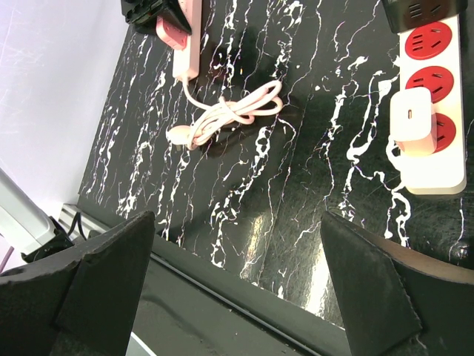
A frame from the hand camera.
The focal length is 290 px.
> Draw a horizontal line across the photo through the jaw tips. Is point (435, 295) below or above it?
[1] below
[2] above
[1] below
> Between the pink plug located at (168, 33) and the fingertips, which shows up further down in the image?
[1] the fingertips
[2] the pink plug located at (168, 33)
[1] the fingertips
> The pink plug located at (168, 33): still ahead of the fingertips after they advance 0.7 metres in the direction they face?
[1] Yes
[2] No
[2] No
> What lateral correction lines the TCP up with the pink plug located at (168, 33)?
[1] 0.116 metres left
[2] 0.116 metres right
[1] 0.116 metres left
